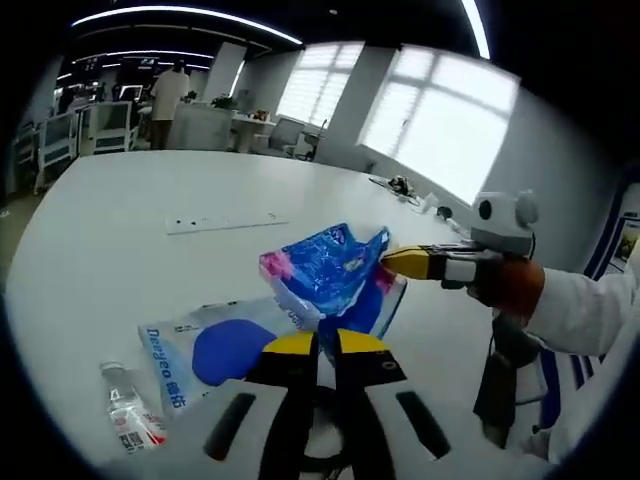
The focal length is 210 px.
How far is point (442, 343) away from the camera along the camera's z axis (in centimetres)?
33.1

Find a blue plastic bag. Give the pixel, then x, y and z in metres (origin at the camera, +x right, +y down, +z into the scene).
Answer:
(324, 275), at (-0.002, 0.029, 0.161)

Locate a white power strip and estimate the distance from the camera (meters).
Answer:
(225, 222), 0.410 meters

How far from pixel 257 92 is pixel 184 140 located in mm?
4589

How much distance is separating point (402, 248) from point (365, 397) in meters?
0.187

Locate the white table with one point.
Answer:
[110,261]

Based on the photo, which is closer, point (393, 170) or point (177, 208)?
point (177, 208)

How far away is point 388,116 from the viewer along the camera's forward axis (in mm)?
2367

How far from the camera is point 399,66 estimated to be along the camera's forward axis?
2069 mm

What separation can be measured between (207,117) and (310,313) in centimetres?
161.7

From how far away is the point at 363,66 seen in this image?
2384mm

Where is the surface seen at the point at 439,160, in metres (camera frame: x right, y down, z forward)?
(1.286, -0.881, 2.040)

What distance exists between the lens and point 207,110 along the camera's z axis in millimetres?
1141

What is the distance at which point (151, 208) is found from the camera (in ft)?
1.114

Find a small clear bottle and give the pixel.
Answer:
(125,412)

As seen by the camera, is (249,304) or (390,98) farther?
(390,98)

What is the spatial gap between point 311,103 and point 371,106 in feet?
4.503

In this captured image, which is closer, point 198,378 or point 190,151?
point 198,378

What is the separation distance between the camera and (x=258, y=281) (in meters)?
0.317

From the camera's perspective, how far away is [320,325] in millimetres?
127

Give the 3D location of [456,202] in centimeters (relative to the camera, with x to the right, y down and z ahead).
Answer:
(142.2, -38.7, 197.3)

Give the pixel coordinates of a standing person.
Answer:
(170, 92)
